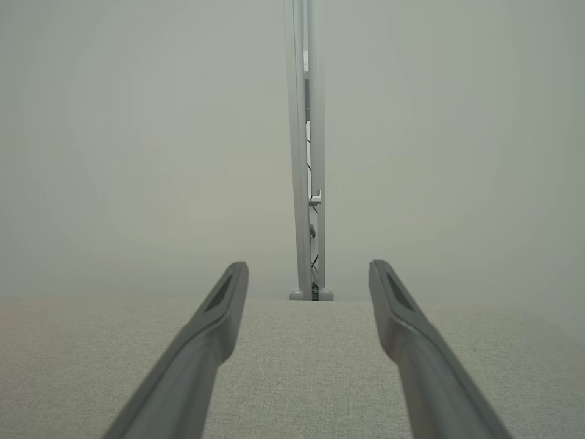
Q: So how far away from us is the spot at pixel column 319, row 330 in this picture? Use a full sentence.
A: From the lens, the spot at pixel column 319, row 330 is about 40.1 cm away.
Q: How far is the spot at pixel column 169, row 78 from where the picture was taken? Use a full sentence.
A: The spot at pixel column 169, row 78 has a depth from the camera of 68.0 cm.
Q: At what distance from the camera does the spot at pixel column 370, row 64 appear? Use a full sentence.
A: The spot at pixel column 370, row 64 lies at roughly 62.8 cm from the camera.
